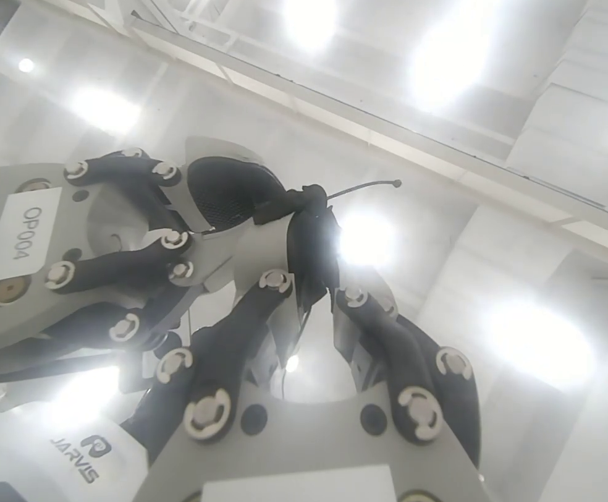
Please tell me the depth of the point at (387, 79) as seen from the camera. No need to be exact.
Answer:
It's about 4.3 m away.
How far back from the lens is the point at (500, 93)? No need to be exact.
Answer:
The depth is 4.1 m.
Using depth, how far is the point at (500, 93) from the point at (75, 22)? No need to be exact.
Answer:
Roughly 7.3 m in a straight line.
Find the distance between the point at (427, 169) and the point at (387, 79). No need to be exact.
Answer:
1.7 m or so.
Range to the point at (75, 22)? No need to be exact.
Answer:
Around 4.6 m.
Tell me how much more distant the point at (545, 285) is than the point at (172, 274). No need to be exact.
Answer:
by 4.4 m
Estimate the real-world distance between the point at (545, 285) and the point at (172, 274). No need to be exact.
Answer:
Looks like 6.1 m.
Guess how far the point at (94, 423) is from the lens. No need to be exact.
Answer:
0.4 m from the camera.
